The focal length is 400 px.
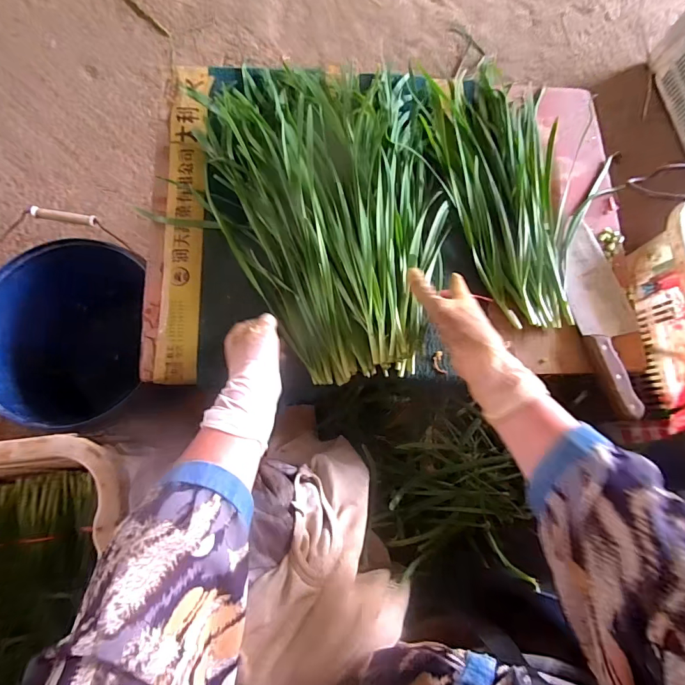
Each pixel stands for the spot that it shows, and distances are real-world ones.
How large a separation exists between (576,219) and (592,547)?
0.505 m

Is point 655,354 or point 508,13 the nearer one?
point 655,354

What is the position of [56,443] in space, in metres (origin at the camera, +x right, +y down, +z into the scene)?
(-0.303, 0.107, 0.421)

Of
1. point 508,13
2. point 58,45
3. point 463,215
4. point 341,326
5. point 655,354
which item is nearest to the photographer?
point 341,326

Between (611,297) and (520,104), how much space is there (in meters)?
0.352

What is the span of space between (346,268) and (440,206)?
7.62 inches

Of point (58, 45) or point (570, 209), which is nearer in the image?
point (570, 209)

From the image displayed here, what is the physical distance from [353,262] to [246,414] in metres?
0.224

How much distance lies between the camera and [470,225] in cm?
57.3

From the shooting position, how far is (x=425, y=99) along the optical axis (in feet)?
2.028

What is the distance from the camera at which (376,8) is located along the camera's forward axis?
1134 mm

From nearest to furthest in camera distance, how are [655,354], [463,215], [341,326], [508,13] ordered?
[341,326]
[463,215]
[655,354]
[508,13]

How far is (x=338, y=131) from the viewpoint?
55.5 centimetres

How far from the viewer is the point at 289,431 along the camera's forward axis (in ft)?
2.496

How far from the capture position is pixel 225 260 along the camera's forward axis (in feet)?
1.799

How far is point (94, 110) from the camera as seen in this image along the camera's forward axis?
97.1 centimetres

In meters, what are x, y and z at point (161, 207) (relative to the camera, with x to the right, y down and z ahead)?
(-0.257, -0.191, 0.566)

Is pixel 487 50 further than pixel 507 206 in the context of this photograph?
Yes

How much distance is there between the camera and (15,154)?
93.1 cm

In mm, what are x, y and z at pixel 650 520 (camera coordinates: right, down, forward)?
(207, 120, 268)

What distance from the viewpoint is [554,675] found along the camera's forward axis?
379 millimetres

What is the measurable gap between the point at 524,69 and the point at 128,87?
1058mm

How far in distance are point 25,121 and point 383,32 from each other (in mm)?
945
